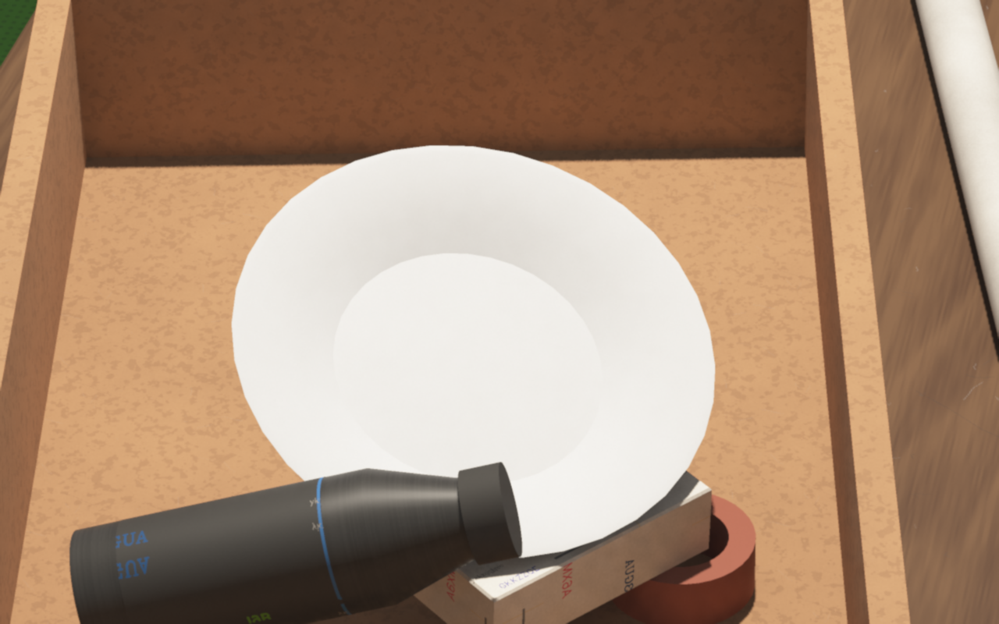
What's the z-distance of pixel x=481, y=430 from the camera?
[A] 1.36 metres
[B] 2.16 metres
[A] 1.36 metres
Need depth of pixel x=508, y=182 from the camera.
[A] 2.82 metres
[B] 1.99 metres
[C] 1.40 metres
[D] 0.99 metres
[C] 1.40 metres
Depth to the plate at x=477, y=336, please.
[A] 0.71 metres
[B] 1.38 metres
[B] 1.38 metres
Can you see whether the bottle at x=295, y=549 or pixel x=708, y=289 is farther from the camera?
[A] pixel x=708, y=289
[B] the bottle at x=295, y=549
[A] pixel x=708, y=289
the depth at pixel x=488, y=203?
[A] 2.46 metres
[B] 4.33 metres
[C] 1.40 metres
[C] 1.40 metres
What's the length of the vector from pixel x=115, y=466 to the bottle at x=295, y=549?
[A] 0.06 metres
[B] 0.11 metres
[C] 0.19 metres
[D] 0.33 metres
[C] 0.19 metres
